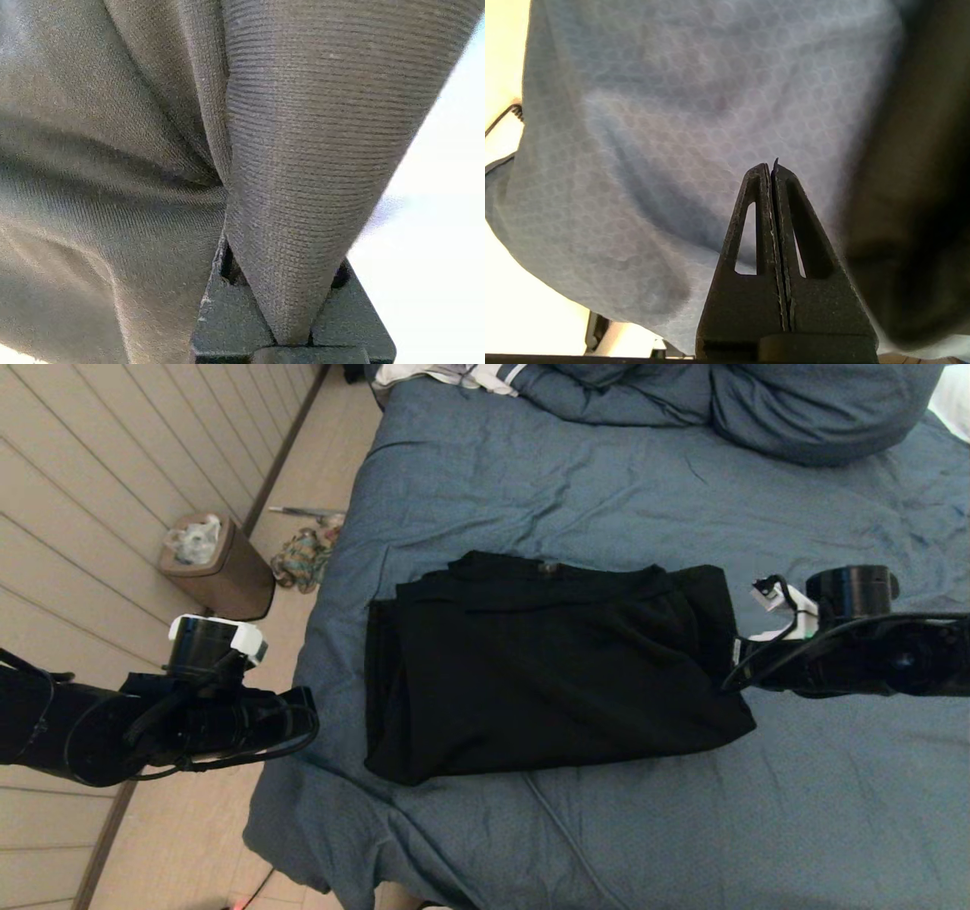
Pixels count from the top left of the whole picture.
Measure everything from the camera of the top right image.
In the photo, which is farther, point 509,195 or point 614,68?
point 509,195

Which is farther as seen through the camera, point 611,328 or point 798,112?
point 611,328

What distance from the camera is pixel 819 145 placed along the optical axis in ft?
0.539

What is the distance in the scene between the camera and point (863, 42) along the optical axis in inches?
5.72

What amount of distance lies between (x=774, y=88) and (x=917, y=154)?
0.073 m

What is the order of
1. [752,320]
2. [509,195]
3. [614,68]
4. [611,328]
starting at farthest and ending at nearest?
[611,328], [509,195], [614,68], [752,320]

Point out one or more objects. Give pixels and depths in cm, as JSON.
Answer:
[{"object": "garment", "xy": [962, 177], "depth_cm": 14.7}]

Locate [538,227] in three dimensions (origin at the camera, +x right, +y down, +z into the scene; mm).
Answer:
(-114, 28, 201)

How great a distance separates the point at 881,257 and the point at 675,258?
4.28 inches

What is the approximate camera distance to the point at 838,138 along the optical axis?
6.43 inches

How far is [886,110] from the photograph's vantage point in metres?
0.151

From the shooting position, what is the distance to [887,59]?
0.477ft

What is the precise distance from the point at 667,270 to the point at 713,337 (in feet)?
0.376

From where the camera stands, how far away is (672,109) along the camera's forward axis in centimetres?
15.1

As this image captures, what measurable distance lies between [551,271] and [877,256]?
8.02 inches

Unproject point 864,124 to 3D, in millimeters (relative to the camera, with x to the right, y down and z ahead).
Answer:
(66, -27, 157)

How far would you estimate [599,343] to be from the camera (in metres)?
0.710

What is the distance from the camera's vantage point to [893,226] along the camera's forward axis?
16.5 cm
